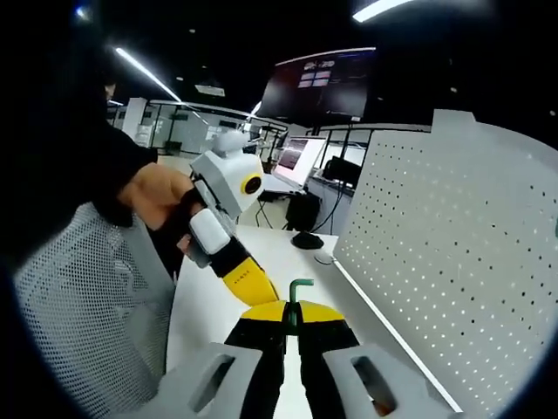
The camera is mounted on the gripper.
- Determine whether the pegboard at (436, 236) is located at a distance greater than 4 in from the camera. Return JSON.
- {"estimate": true}
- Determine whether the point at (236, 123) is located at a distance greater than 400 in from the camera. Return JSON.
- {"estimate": false}
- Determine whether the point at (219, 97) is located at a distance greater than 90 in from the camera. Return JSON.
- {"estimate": true}
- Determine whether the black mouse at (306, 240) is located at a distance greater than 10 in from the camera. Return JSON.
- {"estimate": true}
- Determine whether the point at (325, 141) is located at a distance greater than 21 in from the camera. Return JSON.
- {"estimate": true}
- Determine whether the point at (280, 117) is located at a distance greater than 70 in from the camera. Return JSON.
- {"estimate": false}
